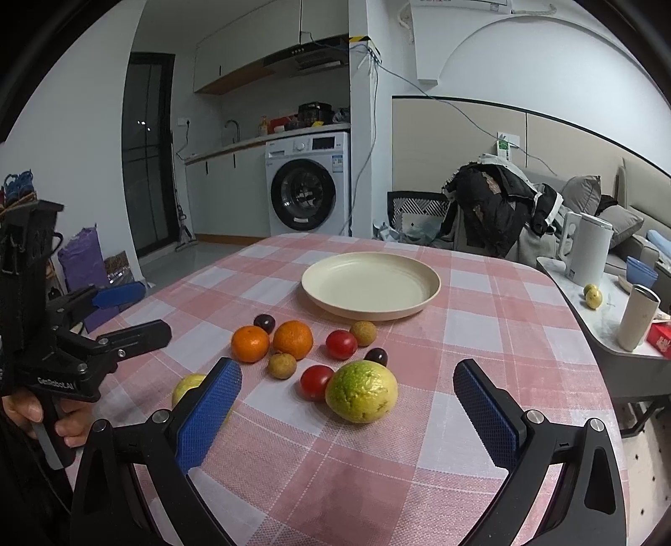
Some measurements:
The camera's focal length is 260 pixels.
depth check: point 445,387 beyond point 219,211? no
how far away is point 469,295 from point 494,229 83.1 centimetres
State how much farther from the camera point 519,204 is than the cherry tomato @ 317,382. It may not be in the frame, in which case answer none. My estimate is 80.1 centimetres.
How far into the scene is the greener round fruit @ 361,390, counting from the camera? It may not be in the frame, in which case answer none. 17.0 centimetres, roughly.
